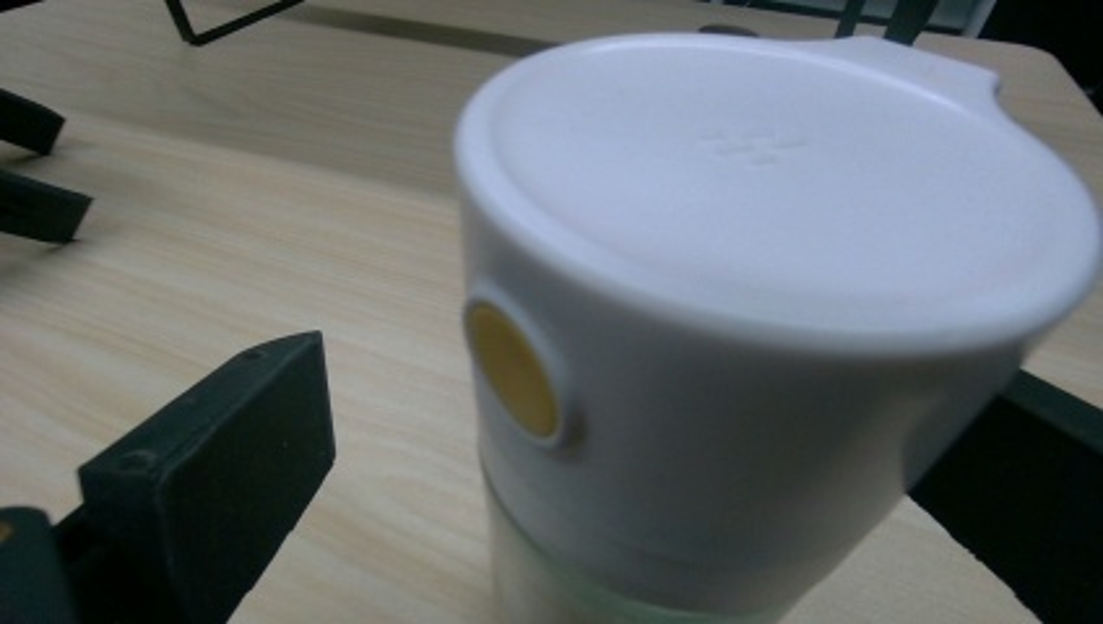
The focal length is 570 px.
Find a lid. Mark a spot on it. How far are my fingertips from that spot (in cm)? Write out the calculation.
Where the fingertips would meet: pixel (595, 344), depth ≈ 11.2 cm
Lid: pixel (784, 196), depth ≈ 5.5 cm
Ahead = object depth − fingertip depth = 5.5 − 11.2 = -5.7 cm
Right of the fingertips ≈ 1.4 cm
Down from the fingertips ≈ -1.8 cm
Straight-line distance = √(ahead² + right² + down²) = √((-5.7)² + 1.4² + (-1.8)²) = 6.1 cm
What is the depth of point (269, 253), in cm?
26.7
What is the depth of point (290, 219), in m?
0.286
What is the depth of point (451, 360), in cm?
22.4
